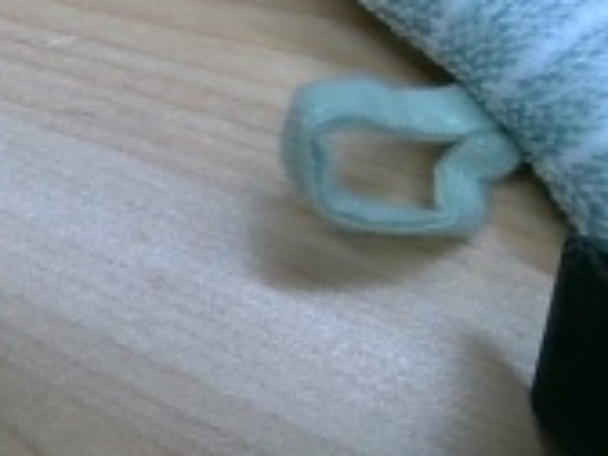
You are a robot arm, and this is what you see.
Q1. How far away from the viewer does point (5, 273) sit in mm? Number only.
A1. 105

Q2. How far away from the viewer does point (171, 99) sit in mm? Number only.
A2. 123

Q3. How far away from the viewer does point (81, 88) sit in mm? Number only.
A3. 121

Q4. How far away from the viewer does point (389, 66) sit in mm? Number only.
A4. 133

Q5. How far away from the viewer does point (389, 193) sit in mm? Number only.
A5. 123

Q6. How far away from the viewer does point (316, 331) sit in mm? Number only.
A6. 111

Q7. dist point (5, 273) to point (389, 193) in mm? Number only.
A7. 58

Q8. Give me the depth of point (215, 19). (in mm) Number only.
A8. 132

